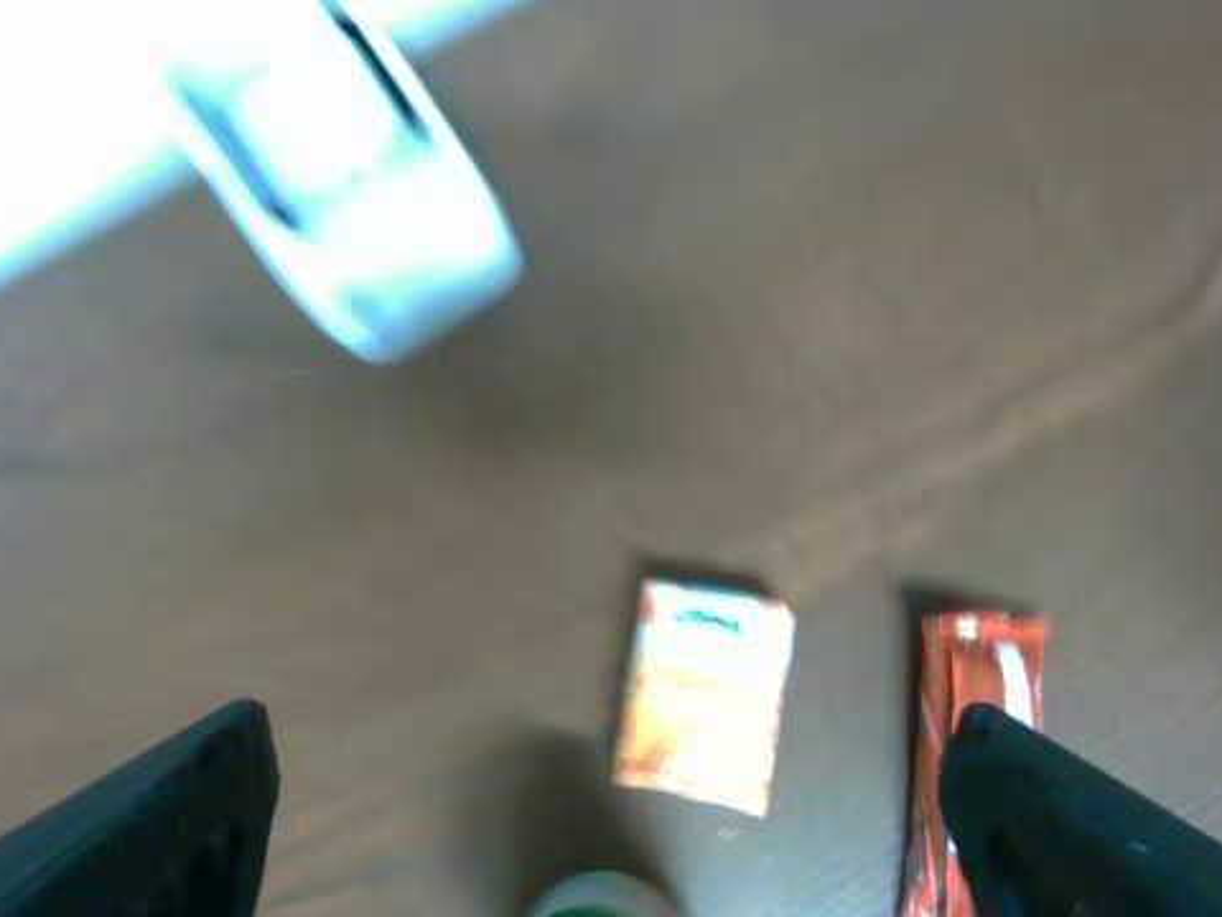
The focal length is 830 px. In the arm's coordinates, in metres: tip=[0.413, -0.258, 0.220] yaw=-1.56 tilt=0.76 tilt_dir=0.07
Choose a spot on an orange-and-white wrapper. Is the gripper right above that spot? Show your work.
Orange-and-white wrapper: pixel (701, 724)
Going straight down, the gripper lands at: (632, 728)
Error right in the image ≈ 0.024 m
Error up in the image ≈ 0.001 m
Image right, in the arm's axes = (cos(yaw), sin(yaw)) = (cos(-1.56), sin(-1.56)) = (0.011, -1.000)
Image up, in the arm's axes = (-sin(yaw), cos(yaw)) = (1.000, 0.011)
Move = error right × image right + error up × image up = 0.024 × (0.011, -1.000) + 0.001 × (1.000, 0.011) = (0.001, -0.024) m
New position = tip + move = (0.413, -0.258) + (0.001, -0.024) = (0.414, -0.282) m
Distance to move = √(0.001² + (-0.024)²) = 0.024 m
Lined up (within 0.02 m)? 0.024 ≥ 0.02, so no
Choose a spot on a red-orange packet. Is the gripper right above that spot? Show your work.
Red-orange packet: pixel (983, 645)
Going straight down, the gripper lands at: (632, 728)
Error right in the image ≈ 0.124 m
Error up in the image ≈ 0.028 m
Image right, in the arm's axes = (cos(yaw), sin(yaw)) = (cos(-1.56), sin(-1.56)) = (0.011, -1.000)
Image up, in the arm's axes = (-sin(yaw), cos(yaw)) = (1.000, 0.011)
Move = error right × image right + error up × image up = 0.124 × (0.011, -1.000) + 0.028 × (1.000, 0.011) = (0.029, -0.124) m
New position = tip + move = (0.413, -0.258) + (0.029, -0.124) = (0.442, -0.382) m
Distance to move = √(0.029² + (-0.124)²) = 0.127 m
Lined up (within 0.02 m)? 0.127 ≥ 0.02, so no
